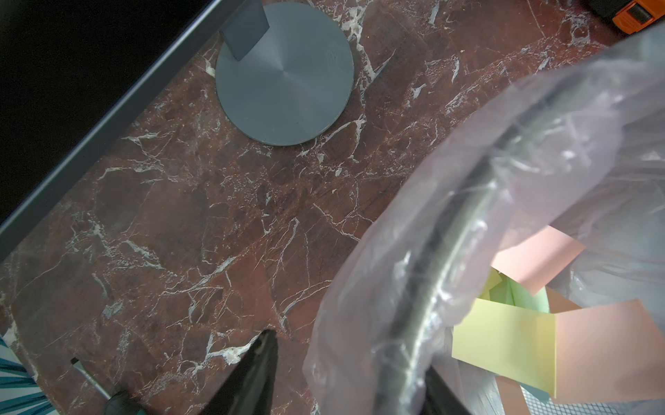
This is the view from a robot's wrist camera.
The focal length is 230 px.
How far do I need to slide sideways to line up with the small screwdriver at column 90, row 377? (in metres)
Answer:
I need to move sideways to line up with the small screwdriver at column 90, row 377, and the move is 0.332 metres to the left.
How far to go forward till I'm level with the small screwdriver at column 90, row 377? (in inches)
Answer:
Along the gripper's pointing direction, the small screwdriver at column 90, row 377 lies ahead of the fingertips by 4.8 inches.
